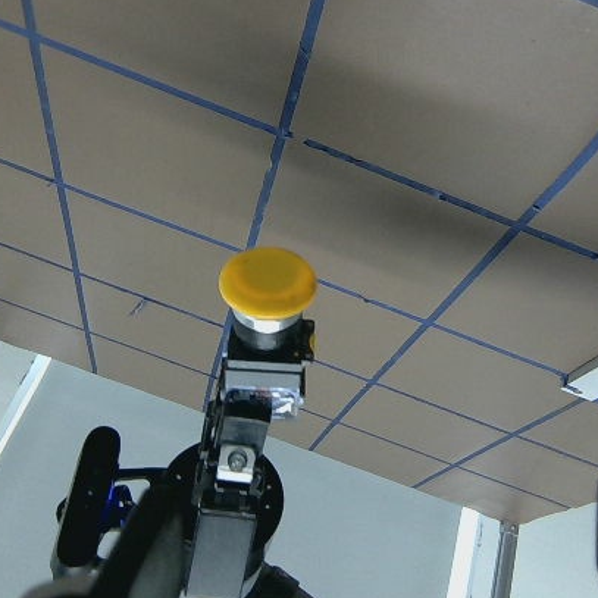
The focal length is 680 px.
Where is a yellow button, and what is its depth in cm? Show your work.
Position in the image: (268, 284)
Opposite edges: (219, 283), (315, 283)
Span in the image = 315 - 219 = 96 px
Real span ≈ 4.7 cm
Distance from the camera = focal length · real span / span in the image = 680 · 4.7 / 96 = 33.3 cm
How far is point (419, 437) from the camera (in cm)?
120.5
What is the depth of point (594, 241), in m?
0.637
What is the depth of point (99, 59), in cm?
61.6
